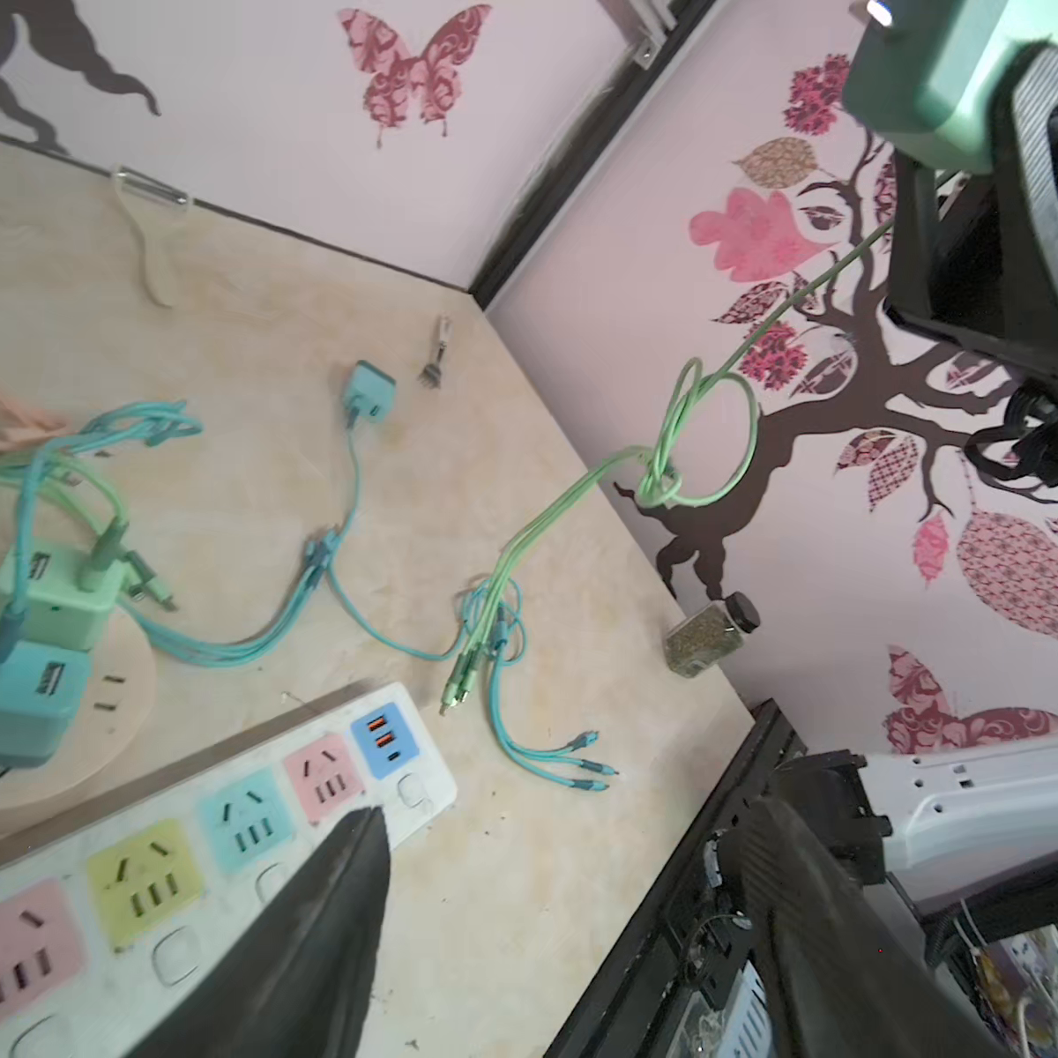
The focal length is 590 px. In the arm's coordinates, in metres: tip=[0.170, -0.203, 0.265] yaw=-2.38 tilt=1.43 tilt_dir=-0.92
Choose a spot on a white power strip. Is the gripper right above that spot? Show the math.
White power strip: at (68, 949)
Spot straight below the gripper: below the image
Offset right in the image ≈ -0.043 m
Offset up in the image ≈ 0.038 m
Image right, in the arm's axes = (cos(yaw), sin(yaw)) = (cos(-2.38), sin(-2.38)) = (-0.724, -0.690)
Image up, in the arm's axes = (-sin(yaw), cos(yaw)) = (0.690, -0.724)
Move = offset right × image right + offset up × image up = -0.043 × (-0.724, -0.690) + 0.038 × (0.690, -0.724) = (0.057, 0.002) m
Goal = tip + move = (0.170, -0.203) + (0.057, 0.002) = (0.227, -0.201) m
Distance to move = √(0.057² + 0.002²) = 0.057 m
Lined up (within 0.02 m)? 0.057 ≥ 0.02, so no
